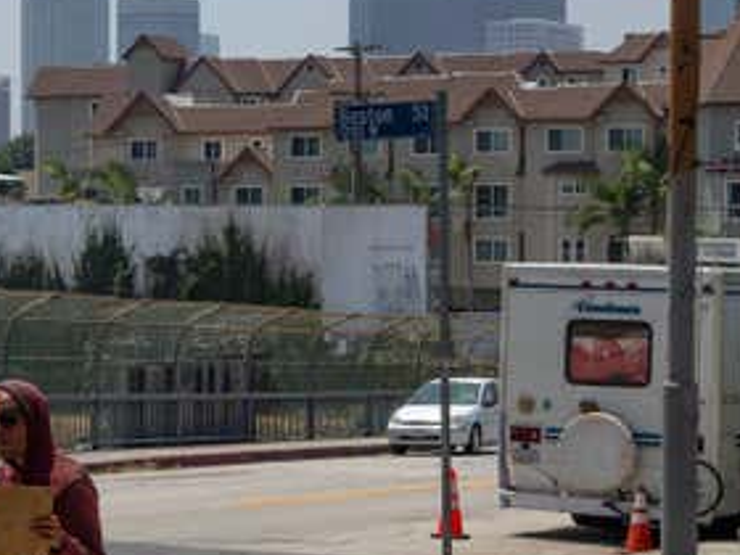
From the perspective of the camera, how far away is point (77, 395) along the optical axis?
3793cm

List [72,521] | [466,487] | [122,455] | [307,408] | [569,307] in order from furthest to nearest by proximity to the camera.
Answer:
[307,408], [122,455], [466,487], [569,307], [72,521]

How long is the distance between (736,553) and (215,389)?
21.9 meters

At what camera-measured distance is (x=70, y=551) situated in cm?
798

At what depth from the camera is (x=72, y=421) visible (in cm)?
3783

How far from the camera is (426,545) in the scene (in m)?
21.7

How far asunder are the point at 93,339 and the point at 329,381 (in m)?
7.84

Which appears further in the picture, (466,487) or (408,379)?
(408,379)

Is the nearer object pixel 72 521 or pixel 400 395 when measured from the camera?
pixel 72 521

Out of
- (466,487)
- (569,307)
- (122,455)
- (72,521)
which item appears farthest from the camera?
(122,455)

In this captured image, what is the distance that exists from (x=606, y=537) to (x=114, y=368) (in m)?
17.2

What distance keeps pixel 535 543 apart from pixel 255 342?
20.6m

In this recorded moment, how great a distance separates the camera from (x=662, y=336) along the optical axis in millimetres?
21516

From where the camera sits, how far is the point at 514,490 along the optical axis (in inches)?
887

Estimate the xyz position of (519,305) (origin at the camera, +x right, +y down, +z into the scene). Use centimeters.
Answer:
(143, 27, 2230)

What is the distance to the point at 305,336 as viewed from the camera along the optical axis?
44.4 m

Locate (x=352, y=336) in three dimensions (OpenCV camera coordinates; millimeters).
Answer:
(-346, 1194, 46472)

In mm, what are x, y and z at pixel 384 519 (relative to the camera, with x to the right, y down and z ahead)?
(154, 2585, 24774)

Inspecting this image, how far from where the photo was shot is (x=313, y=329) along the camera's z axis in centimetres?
4500

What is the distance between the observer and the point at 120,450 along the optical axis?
37493 millimetres

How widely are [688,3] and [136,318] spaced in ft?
94.1

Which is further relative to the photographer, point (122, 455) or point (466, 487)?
point (122, 455)

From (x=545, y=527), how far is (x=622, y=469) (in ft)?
8.68
